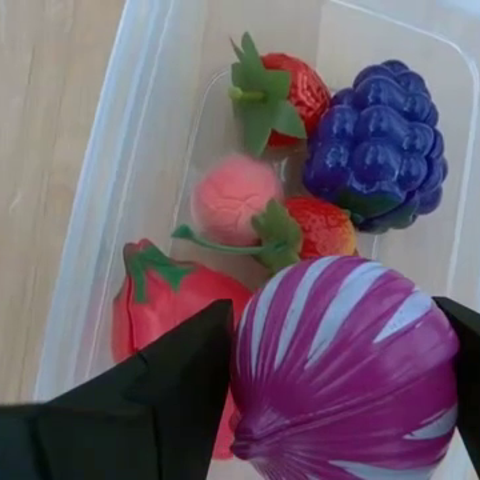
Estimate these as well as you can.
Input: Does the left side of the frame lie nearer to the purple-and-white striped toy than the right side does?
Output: No
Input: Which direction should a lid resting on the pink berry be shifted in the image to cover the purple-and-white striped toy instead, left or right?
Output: Right
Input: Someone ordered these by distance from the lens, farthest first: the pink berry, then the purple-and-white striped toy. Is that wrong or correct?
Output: Correct
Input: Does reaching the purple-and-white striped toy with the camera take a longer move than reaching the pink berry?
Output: No
